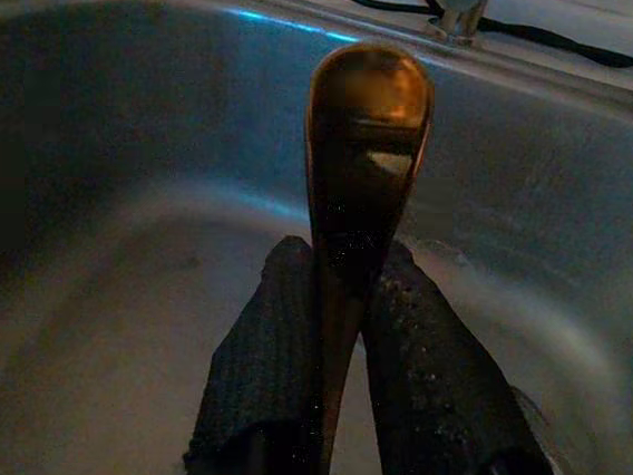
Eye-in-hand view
Query: Work out how far pixel [588, 161] is from the camera's viewpoint. Use a full sentence.
Result: Looking through the camera, pixel [588, 161] is about 30.6 cm away.
Query: Can you measure pixel [145, 67] to pixel [324, 236]? Use a full sentence.
Result: Between pixel [145, 67] and pixel [324, 236], the distance is 27.3 cm.
Query: How far does the camera sit from pixel [489, 249]? Use a full sentence.
Result: Pixel [489, 249] has a depth from the camera of 36.7 cm.
Query: From this vantage point, how far off is pixel [328, 184]? Use a full sentence.
Result: Pixel [328, 184] lies at roughly 9.2 cm from the camera.
